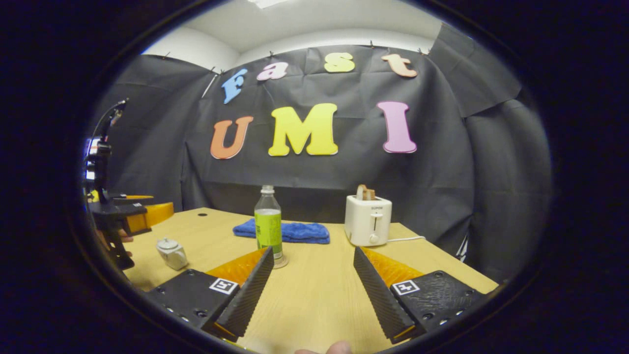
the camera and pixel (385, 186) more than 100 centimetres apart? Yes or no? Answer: no
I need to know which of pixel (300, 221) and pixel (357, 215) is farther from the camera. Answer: Probably pixel (300, 221).
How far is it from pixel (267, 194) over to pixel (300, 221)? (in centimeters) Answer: It's about 45.0 centimetres.
